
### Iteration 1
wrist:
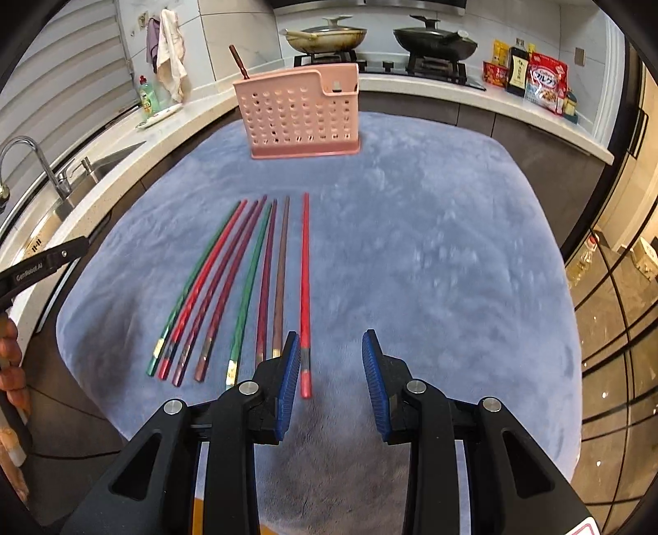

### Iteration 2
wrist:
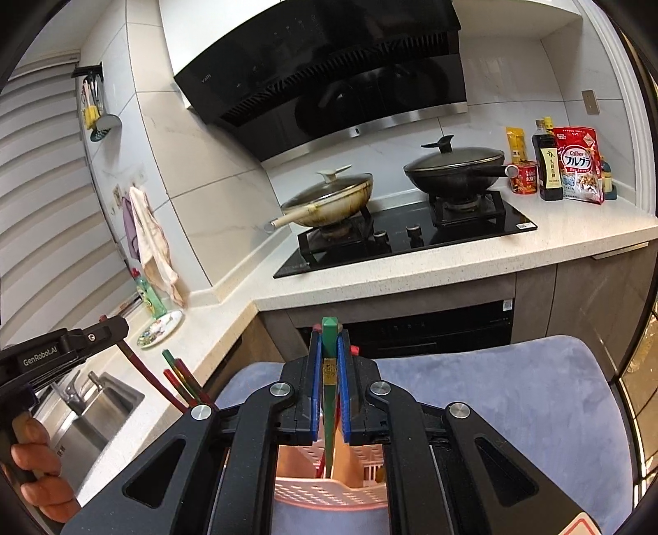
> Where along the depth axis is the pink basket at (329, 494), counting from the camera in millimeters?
The z-distance from the camera to the pink basket at (329, 494) is 170 mm.
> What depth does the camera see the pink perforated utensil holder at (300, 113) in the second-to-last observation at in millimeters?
The estimated depth of the pink perforated utensil holder at (300, 113) in the second-to-last observation from the camera is 319 mm.
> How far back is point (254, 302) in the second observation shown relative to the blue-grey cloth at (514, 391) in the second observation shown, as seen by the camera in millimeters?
From the camera, point (254, 302) in the second observation shown is more distant than the blue-grey cloth at (514, 391) in the second observation shown by 425 mm.
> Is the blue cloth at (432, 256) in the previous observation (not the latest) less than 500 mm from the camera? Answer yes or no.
Yes
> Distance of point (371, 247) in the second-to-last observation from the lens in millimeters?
The depth at point (371, 247) in the second-to-last observation is 256 mm.
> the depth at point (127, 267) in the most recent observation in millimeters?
Point (127, 267) in the most recent observation lies at roughly 831 mm from the camera.
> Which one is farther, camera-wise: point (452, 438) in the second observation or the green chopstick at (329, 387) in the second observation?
Of the two, point (452, 438) in the second observation and the green chopstick at (329, 387) in the second observation, the farther is the green chopstick at (329, 387) in the second observation.
